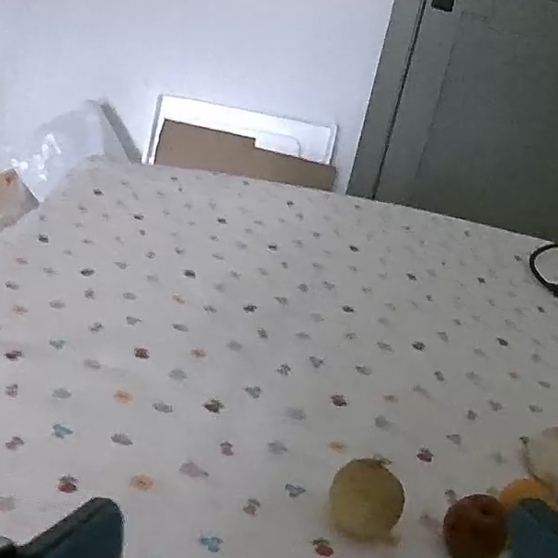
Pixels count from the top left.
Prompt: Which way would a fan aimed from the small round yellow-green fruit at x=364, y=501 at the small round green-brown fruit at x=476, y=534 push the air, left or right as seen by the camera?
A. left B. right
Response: B

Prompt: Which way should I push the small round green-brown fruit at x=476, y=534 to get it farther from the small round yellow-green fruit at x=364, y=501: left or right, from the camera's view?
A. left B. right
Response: B

